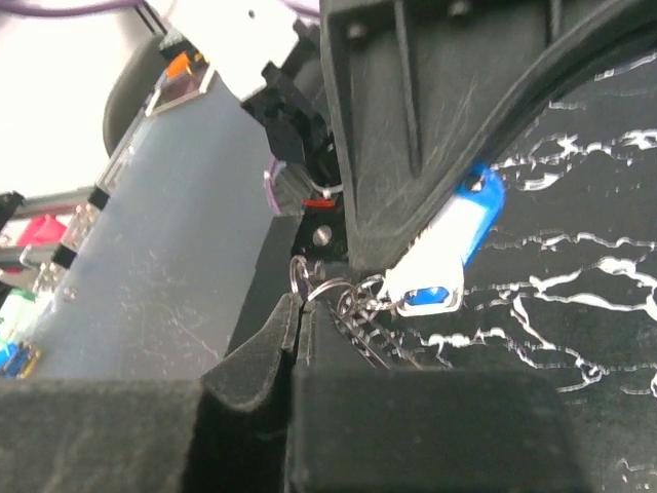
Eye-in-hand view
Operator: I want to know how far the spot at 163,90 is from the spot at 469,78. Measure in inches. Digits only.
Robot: 32.5
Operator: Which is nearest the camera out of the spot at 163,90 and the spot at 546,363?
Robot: spot at 546,363
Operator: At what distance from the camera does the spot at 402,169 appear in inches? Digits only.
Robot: 5.4
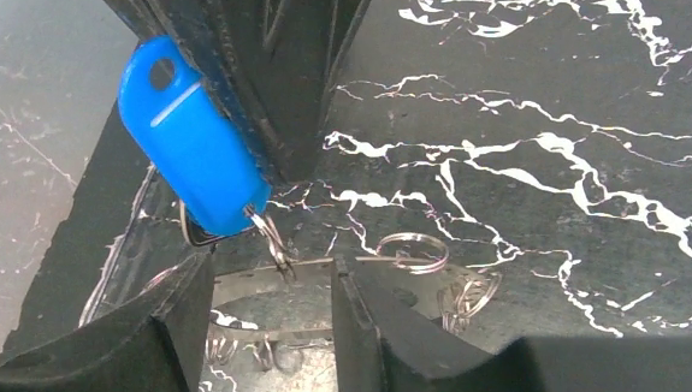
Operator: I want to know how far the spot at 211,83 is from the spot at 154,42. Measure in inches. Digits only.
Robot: 0.5
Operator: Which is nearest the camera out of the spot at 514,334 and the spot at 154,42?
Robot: spot at 154,42
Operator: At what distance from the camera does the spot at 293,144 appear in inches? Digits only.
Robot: 4.4
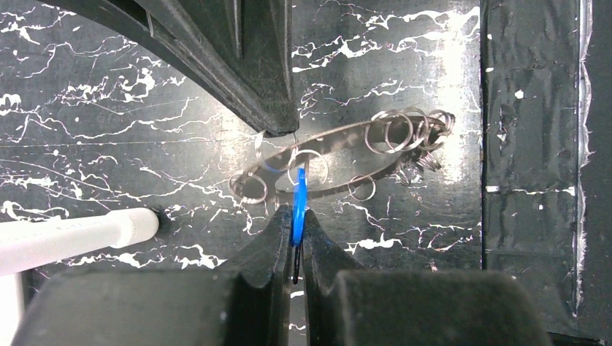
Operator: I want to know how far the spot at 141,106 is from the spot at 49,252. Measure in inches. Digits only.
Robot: 6.7
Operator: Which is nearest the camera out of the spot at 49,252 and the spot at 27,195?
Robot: spot at 49,252
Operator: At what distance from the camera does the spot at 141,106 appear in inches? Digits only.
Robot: 13.0
